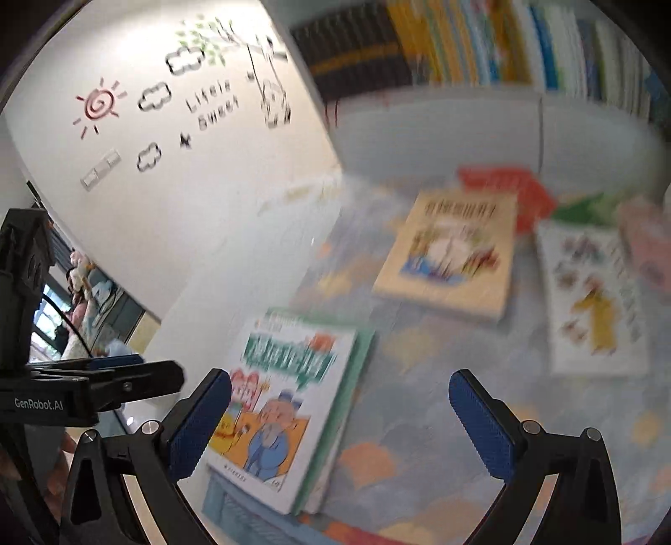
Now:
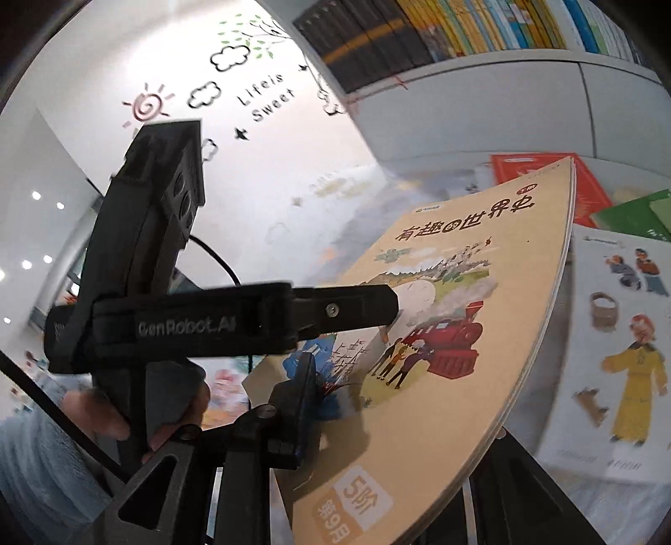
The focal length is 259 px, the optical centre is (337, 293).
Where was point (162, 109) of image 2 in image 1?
[113, 108]
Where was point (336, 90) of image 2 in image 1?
[316, 98]
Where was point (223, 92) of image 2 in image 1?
[173, 96]
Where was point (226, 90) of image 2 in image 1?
[176, 93]
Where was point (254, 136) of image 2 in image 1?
[197, 144]
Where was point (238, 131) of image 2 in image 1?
[182, 137]
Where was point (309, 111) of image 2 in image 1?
[250, 122]
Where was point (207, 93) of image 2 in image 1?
[158, 95]
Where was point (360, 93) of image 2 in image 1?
[339, 102]
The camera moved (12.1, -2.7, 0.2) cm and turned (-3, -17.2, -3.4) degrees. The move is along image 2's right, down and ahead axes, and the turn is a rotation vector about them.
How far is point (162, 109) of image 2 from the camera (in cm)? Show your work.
In image 1: (113, 108)
Lens distortion: too large to triangulate
Depth by eye ≈ 92.6 cm
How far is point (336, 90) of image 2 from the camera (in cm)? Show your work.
In image 1: (316, 98)
Lens distortion: too large to triangulate
Depth by eye ≈ 44.3 cm
